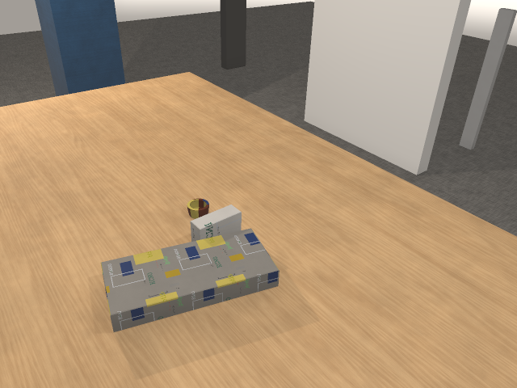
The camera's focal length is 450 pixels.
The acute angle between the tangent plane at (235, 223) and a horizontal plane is 90 degrees.
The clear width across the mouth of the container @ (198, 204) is 2.6 cm.
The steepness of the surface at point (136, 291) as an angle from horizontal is 0 degrees.
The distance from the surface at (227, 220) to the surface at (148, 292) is 16.1 cm.
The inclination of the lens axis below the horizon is 32 degrees.
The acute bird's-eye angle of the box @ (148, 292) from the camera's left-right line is 23 degrees.
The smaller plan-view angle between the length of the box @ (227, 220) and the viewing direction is 50 degrees.
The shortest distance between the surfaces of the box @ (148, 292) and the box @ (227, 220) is 0.6 cm.
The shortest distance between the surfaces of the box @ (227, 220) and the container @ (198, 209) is 4.2 cm.
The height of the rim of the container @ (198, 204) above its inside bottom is 1.3 cm.
